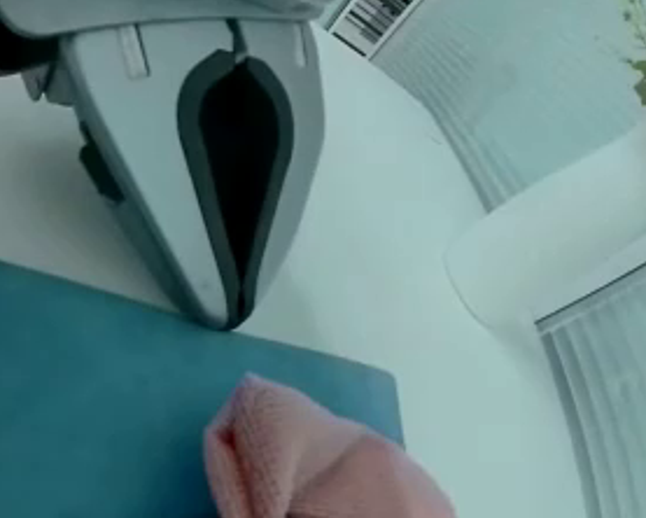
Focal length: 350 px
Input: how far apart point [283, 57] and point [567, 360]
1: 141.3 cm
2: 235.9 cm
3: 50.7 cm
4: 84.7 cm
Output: 3
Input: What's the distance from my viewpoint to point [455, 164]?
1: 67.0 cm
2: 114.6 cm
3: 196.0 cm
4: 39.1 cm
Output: 1
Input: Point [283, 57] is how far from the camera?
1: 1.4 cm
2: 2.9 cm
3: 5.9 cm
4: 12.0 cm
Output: 4
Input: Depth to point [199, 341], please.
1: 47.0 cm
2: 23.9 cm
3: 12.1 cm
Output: 3
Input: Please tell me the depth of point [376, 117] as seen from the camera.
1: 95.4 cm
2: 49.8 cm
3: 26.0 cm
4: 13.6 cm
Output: 2
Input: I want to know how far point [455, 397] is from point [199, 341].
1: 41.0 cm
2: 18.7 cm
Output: 2
